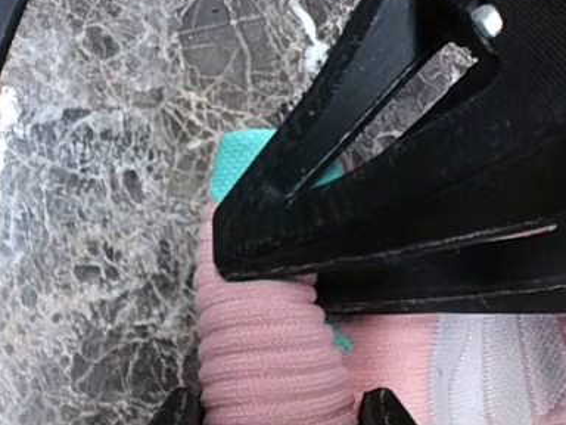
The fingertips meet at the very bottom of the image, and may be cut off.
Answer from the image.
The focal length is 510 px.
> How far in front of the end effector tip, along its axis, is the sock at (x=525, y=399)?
0.6 inches.
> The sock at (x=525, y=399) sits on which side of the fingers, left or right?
Right.
